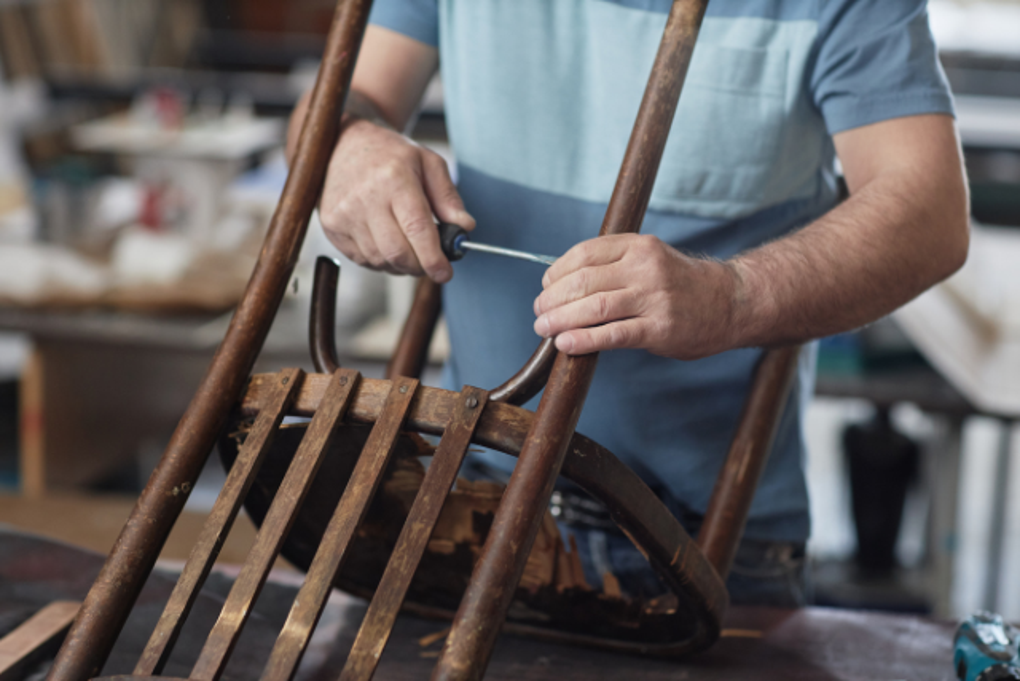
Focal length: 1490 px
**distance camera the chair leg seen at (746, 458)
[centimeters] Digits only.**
139.8

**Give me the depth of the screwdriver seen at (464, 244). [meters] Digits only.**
1.334

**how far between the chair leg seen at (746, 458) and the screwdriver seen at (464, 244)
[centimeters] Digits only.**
33.4

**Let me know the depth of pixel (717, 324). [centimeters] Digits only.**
124.0

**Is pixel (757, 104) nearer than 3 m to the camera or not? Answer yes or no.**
yes

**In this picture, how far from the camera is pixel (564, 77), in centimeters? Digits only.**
150.5

